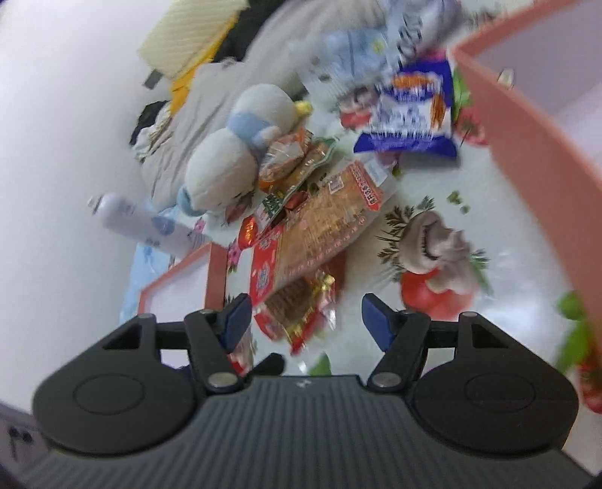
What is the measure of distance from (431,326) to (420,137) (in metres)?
0.204

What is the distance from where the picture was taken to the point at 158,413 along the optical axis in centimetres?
4.1

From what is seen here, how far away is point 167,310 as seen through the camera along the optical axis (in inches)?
19.26

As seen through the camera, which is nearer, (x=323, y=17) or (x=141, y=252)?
(x=323, y=17)

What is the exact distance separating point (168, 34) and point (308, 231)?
6.019 feet

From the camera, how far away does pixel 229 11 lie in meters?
1.223

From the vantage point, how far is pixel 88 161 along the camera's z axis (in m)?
1.291

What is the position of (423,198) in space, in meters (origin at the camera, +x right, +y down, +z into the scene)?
(0.109, -0.032, 0.242)

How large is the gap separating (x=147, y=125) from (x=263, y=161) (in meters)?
1.726

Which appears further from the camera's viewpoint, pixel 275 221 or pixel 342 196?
pixel 275 221

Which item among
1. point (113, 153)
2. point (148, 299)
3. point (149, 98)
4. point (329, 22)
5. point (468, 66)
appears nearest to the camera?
point (468, 66)

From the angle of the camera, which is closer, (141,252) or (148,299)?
(148,299)

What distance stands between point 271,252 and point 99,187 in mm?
1586

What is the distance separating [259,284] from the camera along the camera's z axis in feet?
0.869

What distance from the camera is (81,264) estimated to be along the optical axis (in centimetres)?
106.5

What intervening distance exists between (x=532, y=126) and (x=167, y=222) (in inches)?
18.59

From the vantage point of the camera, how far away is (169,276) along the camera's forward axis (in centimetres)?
50.7

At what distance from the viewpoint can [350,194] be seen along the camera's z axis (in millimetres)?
229

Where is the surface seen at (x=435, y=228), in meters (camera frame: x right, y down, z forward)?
(0.112, -0.004, 0.223)

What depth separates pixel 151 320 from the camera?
7.8cm

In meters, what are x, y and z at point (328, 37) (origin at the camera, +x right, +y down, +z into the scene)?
(0.038, -0.328, 0.384)

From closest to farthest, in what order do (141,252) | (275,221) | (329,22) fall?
1. (275,221)
2. (329,22)
3. (141,252)

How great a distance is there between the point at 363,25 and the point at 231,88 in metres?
0.312
